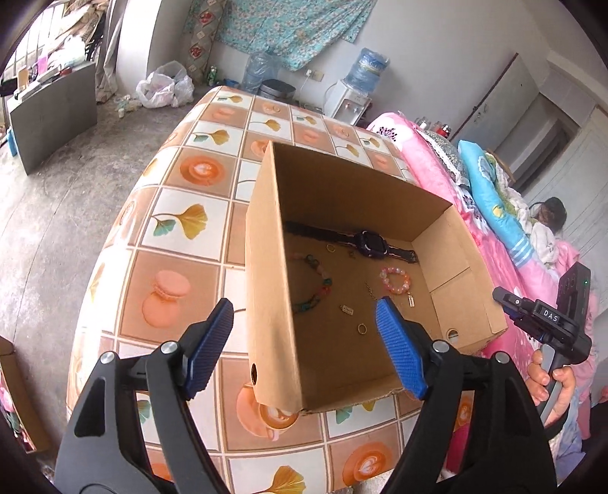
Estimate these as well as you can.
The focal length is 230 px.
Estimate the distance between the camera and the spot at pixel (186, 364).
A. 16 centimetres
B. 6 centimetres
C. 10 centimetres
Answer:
B. 6 centimetres
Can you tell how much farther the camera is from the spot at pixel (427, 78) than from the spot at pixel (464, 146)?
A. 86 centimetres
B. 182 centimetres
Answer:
A. 86 centimetres
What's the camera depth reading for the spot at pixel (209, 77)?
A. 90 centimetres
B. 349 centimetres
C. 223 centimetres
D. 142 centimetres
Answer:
D. 142 centimetres
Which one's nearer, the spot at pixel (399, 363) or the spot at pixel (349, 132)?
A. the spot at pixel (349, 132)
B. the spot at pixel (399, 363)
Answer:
B. the spot at pixel (399, 363)
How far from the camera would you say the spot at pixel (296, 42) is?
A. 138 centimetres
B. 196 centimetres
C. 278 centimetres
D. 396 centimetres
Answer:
A. 138 centimetres
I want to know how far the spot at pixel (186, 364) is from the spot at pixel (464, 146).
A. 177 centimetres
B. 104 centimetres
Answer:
B. 104 centimetres
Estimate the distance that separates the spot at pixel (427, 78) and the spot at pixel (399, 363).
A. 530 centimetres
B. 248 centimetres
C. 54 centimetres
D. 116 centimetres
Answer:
B. 248 centimetres
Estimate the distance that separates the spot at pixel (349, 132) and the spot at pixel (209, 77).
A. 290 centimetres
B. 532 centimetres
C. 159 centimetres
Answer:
C. 159 centimetres
